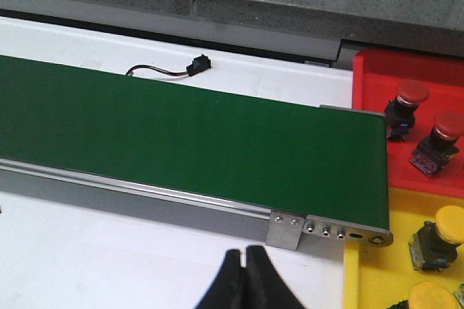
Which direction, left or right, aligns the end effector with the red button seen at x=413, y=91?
right
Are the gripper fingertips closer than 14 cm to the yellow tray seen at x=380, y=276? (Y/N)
N
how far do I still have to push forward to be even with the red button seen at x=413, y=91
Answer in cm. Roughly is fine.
36 cm
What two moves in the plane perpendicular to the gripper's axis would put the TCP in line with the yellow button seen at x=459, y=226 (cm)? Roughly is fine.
19 cm right / 9 cm down
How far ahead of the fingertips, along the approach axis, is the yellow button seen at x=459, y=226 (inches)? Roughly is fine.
8 in
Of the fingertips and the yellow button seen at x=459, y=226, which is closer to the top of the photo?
the yellow button seen at x=459, y=226
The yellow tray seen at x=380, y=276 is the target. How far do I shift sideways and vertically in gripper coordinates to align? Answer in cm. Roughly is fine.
14 cm right / 17 cm down
